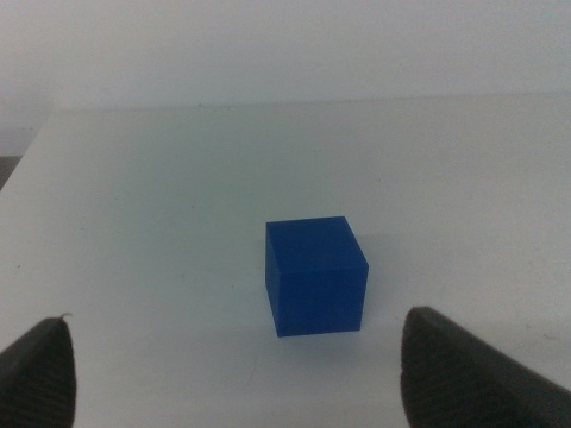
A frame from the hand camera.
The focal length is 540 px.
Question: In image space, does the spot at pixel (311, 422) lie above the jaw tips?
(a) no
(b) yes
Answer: a

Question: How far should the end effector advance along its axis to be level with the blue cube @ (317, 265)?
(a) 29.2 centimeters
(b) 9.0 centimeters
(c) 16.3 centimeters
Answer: c

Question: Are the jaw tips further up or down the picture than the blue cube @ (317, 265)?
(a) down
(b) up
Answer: a

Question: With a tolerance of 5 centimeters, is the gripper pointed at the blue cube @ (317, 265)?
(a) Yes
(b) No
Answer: b

